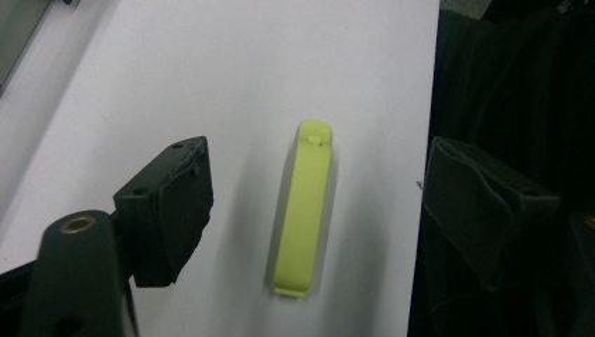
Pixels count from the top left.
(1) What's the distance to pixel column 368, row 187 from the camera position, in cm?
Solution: About 12.7 centimeters.
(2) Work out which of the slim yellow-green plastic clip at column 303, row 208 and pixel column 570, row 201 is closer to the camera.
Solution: The slim yellow-green plastic clip at column 303, row 208.
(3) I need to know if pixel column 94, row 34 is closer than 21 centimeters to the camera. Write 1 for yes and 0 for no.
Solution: 1
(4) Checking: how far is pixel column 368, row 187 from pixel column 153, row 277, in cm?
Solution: About 8.7 centimeters.
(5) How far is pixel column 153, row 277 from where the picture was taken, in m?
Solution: About 0.070 meters.
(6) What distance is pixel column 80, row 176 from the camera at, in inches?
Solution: About 4.5 inches.
